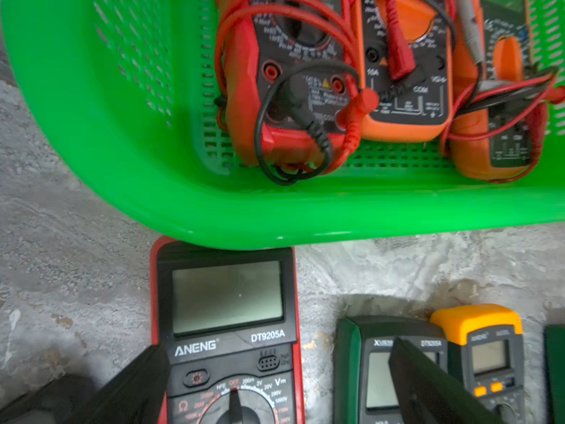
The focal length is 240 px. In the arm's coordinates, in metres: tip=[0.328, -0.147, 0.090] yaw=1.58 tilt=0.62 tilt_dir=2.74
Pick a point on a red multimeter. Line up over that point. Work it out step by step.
Red multimeter: pixel (229, 330)
Where the gripper would land: (258, 317)
Gap right in the picture ≈ -0.016 m
Gap up in the picture ≈ -0.006 m
Picture right, in the arm's axes = (cos(yaw), sin(yaw)) = (cos(1.58), sin(1.58)) = (-0.009, 1.000)
Picture up, in the arm's axes = (-sin(yaw), cos(yaw)) = (-1.000, -0.009)
Move = gap right · picture right + gap up · picture up = -0.016 · (-0.009, 1.000) + (-0.006) · (-1.000, -0.009) = (0.006, -0.016) m
Goal = tip + move = (0.328, -0.147) + (0.006, -0.016) = (0.334, -0.163) m
Distance to move = √(0.006² + (-0.016)²) = 0.017 m
Lined up already (within 0.02 m)? 0.017 < 0.02, so yes
